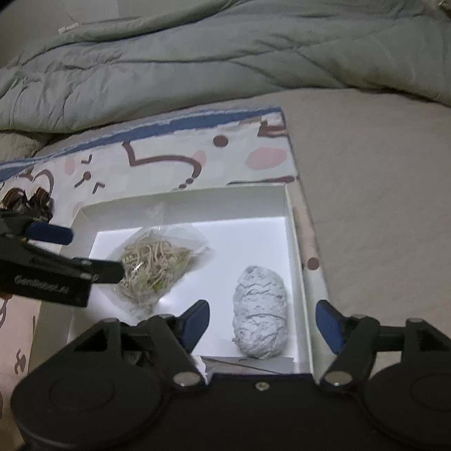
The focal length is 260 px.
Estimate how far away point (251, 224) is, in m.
0.304
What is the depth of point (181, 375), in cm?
5.6
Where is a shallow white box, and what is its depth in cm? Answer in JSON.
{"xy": [224, 248], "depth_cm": 28.6}
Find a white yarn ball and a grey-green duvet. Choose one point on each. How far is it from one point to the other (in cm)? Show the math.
White yarn ball: pixel (261, 309), depth ~ 20.0 cm
Grey-green duvet: pixel (224, 56), depth ~ 47.9 cm
Difference in the image plane ~ 48.7 cm
Depth difference = 47.9 - 20.0 = 27.9 cm
Total distance = sqrt(difference in the image plane**2 + depth difference**2) = sqrt(48.7**2 + 27.9**2) = 56.1 cm
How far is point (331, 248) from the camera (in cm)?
30.0
